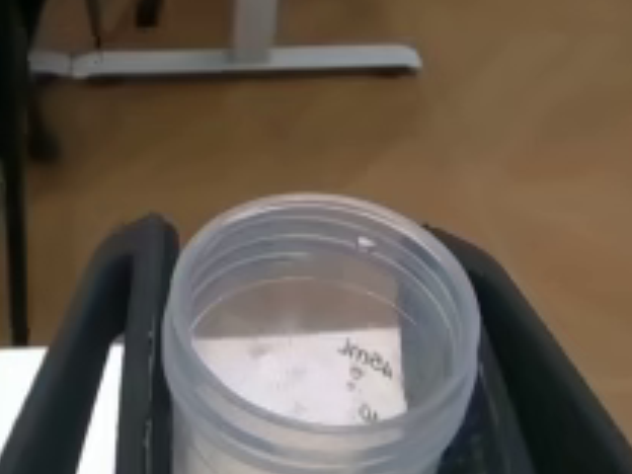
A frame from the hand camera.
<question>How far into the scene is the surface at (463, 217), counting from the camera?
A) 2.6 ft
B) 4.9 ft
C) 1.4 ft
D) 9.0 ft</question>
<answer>B</answer>
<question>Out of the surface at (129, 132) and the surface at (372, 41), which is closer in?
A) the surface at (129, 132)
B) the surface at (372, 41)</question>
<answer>A</answer>
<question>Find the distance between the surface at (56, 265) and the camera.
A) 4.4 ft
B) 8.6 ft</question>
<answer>A</answer>
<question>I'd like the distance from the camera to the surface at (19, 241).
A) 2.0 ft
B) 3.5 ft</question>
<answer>B</answer>
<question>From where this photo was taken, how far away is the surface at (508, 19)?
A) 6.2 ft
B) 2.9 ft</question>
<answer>A</answer>
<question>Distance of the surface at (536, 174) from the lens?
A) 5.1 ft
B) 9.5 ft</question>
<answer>A</answer>
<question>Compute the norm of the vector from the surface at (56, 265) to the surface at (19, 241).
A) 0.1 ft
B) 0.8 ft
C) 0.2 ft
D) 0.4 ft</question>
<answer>B</answer>
